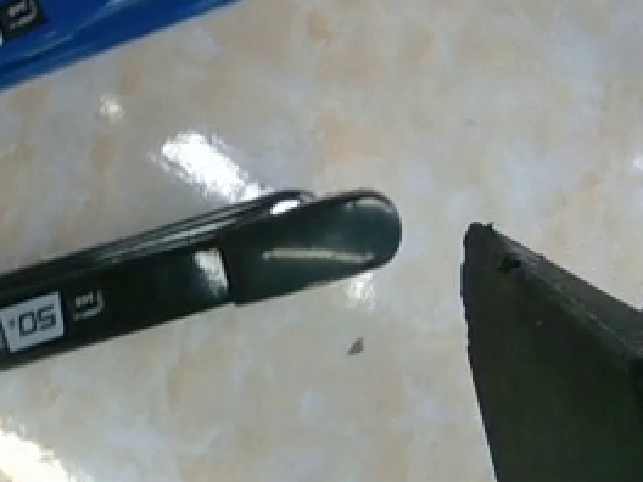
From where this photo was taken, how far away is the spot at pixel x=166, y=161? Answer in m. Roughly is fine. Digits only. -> 0.36
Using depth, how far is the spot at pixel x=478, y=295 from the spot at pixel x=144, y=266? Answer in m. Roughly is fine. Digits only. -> 0.18
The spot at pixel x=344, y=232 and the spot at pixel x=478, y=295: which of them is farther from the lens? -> spot at pixel x=344, y=232
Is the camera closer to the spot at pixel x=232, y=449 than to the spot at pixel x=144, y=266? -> no
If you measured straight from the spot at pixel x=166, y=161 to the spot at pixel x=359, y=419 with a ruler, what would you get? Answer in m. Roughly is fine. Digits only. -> 0.13
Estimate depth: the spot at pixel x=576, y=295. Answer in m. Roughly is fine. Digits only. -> 0.12
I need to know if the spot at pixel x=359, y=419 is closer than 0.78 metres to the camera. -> yes
